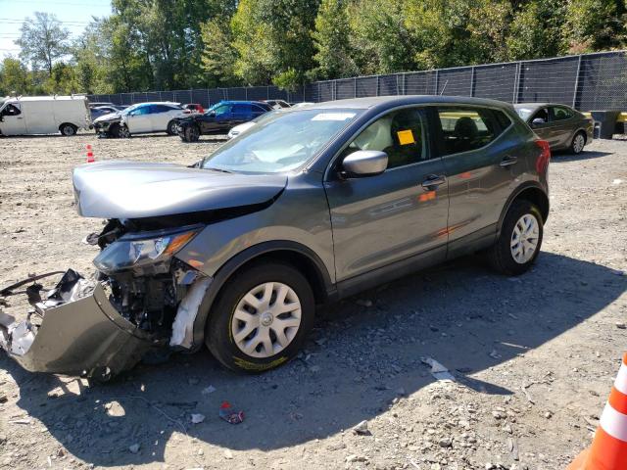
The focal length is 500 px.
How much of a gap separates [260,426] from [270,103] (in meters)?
26.0

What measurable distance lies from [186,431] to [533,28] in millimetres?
25545

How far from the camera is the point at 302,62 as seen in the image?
3834cm

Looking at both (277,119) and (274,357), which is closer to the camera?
(274,357)

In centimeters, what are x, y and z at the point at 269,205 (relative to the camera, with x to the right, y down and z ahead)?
(-28, -19, 320)

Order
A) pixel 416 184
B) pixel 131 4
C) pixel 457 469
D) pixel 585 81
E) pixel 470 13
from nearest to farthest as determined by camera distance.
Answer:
pixel 457 469 < pixel 416 184 < pixel 585 81 < pixel 470 13 < pixel 131 4

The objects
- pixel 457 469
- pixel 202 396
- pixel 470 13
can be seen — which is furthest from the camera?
pixel 470 13

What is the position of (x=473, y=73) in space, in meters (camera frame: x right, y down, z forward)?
(6.99, -7.03, 21.84)

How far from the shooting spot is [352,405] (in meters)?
3.02

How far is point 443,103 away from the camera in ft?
14.3

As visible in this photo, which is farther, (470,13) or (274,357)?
(470,13)

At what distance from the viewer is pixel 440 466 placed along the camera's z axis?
2525 mm

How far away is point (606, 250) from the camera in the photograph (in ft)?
19.0

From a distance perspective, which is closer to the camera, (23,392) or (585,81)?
(23,392)

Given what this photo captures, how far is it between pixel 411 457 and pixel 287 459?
64cm

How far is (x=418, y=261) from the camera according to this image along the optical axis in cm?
409

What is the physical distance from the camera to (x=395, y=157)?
3912 mm

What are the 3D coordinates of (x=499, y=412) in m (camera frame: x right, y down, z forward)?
(1.08, 1.04, 2.92)

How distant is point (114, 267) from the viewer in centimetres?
290

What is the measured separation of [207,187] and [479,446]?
83.8 inches

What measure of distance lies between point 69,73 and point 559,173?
8547cm

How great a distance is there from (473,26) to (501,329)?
83.5 feet

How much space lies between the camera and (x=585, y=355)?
3559 mm
